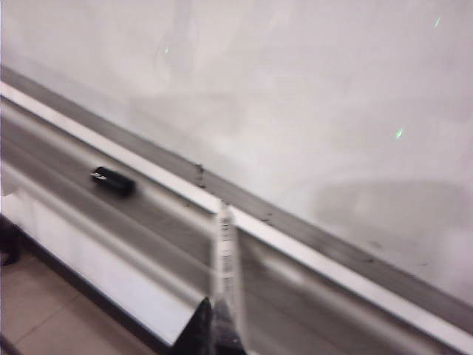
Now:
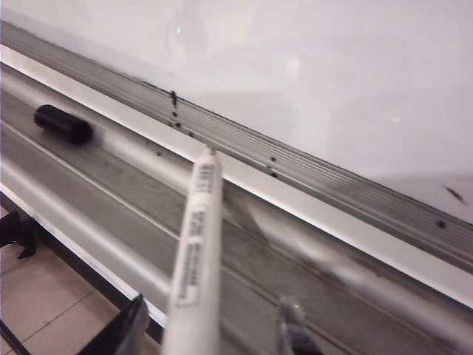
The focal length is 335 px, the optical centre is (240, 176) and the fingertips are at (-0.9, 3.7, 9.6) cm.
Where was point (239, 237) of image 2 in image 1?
[248, 266]
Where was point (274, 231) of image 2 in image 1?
[270, 262]
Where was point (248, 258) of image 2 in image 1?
[254, 281]
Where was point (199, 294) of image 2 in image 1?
[236, 307]
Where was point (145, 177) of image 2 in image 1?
[179, 223]
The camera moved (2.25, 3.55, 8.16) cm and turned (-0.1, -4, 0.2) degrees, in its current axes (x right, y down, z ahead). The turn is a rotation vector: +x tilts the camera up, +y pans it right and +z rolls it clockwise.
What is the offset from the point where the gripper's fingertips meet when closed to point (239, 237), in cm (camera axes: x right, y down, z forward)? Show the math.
Same point in image 1: (248, 266)
Lens distortion: small
With the camera's turn undone = (248, 266) rotated by (0.1, 4, -0.2) degrees = (272, 266)
Parallax in x = 272 − 239 = 33 px
Pixels from centre = 272 − 240 = 32 px
Depth = (focal length × move right − pixels from centre × move ahead) / parallax = (335 × 2.25 − 32 × 8.16) / 33 = (753.75 − 261.12) / 33 = 492.63 / 33 = 14.9 cm
Right of the camera = (x − centre x) × depth / focal length = (239 − 240) × 14.9 / 335 = 0.0 cm
Down from the camera = (y − centre y) × depth / focal length = (237 − 176) × 14.9 / 335 = 2.7 cm
From the fingertips = (right, down, depth) − fingertips = (0.0, 2.7, 14.9) − (-0.9, 3.7, 9.6) = (0.9, -1.0, 5.3) cm
Would the fingertips close on that exact spot? no
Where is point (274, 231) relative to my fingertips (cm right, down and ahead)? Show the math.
Same point in image 1: (270, 262)
Lens distortion: small
With the camera's turn undone = (270, 262) rotated by (0.1, 4, -0.2) degrees = (294, 262)
Parallax in y = 262 − 231 = 31 px
Pixels from centre = 262 − 176 = 86 px
Depth = (focal length × move down − pixels from centre × move ahead) / parallax = (335 × 3.55 − 86 × 8.16) / 31 = (1189.25 − 701.76) / 31 = 487.49 / 31 = 15.7 cm
Right of the camera = (x − centre x) × depth / focal length = (274 − 240) × 15.7 / 335 = 1.6 cm
Down from the camera = (y − centre y) × depth / focal length = (231 − 176) × 15.7 / 335 = 2.6 cm
From the fingertips = (right, down, depth) − fingertips = (1.6, 2.6, 15.7) − (-0.9, 3.7, 9.6) = (2.5, -1.1, 6.1) cm
Would the fingertips close on that exact spot? no
